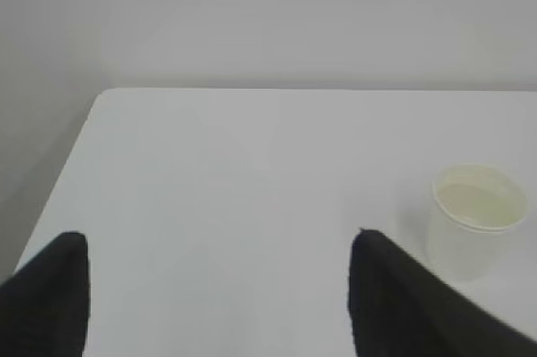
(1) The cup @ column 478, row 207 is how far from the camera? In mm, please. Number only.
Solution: 479
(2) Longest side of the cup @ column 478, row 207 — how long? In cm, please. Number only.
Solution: 9.9
